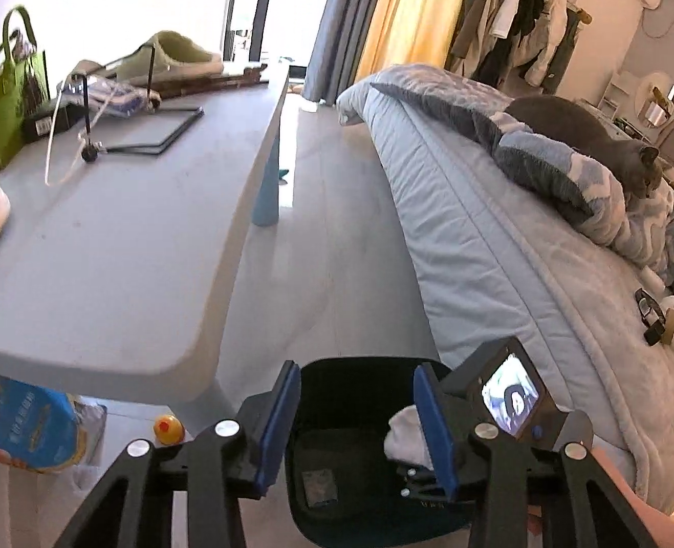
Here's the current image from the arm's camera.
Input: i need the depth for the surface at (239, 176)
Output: About 265 millimeters.
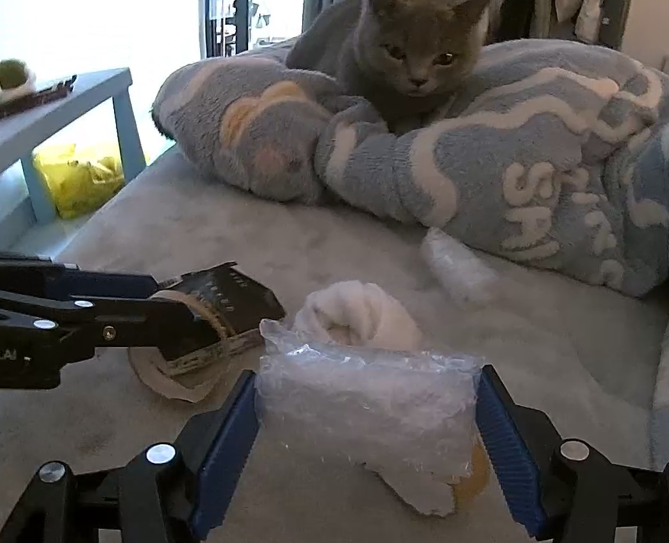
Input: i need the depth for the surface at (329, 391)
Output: About 101 millimeters.
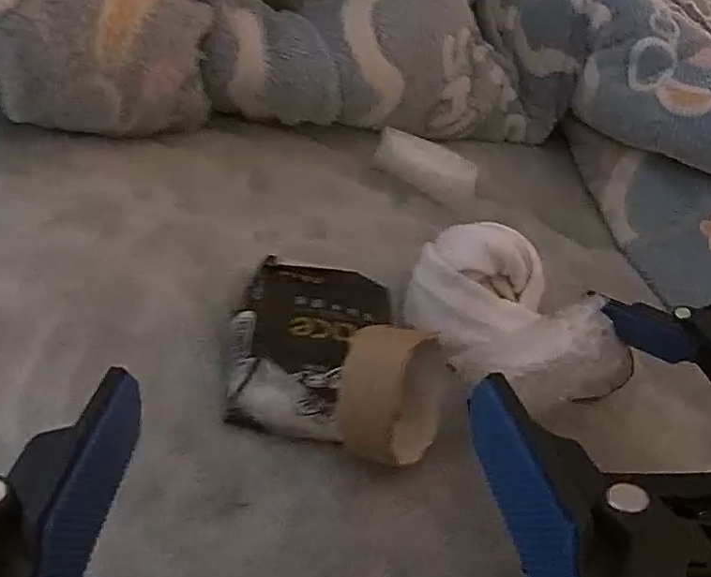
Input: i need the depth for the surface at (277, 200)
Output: About 288 millimeters.
